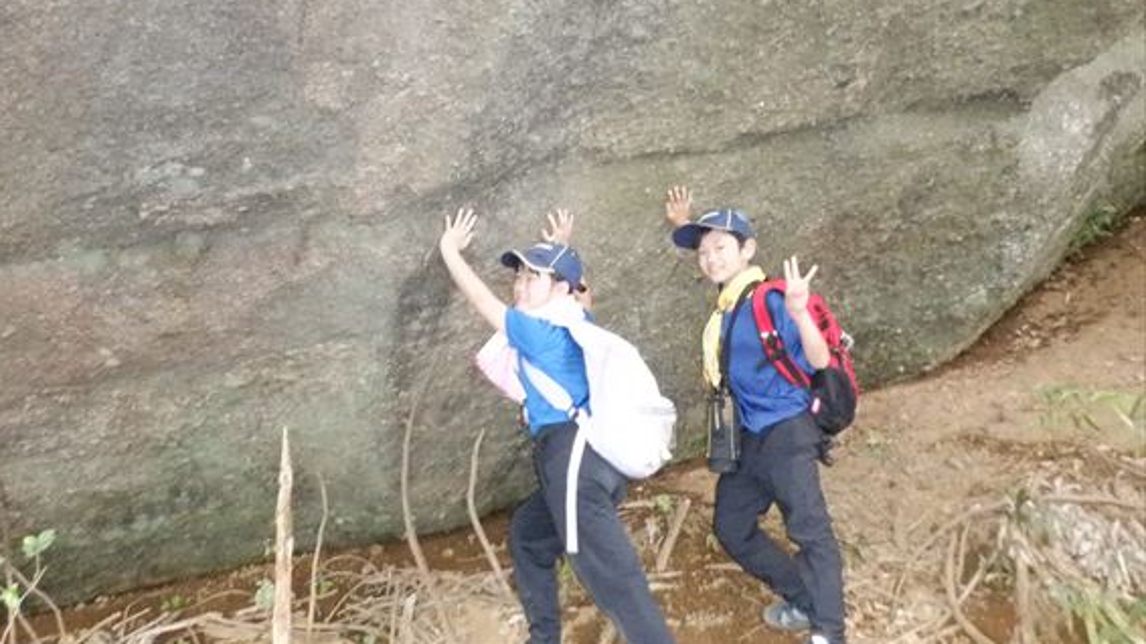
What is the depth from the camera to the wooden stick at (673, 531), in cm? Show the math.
Opposite edges: (686, 497), (657, 575)
Actual size across the line of sight ≈ 31.3 cm
Size in pixels = √((686 − 657)² + (575 − 497)²) = 83 px
Focal length ≈ 1100 px
Distance = focal length × actual size ÷ size in pixels = 1100 × 31.3 ÷ 83 = 414.8 cm
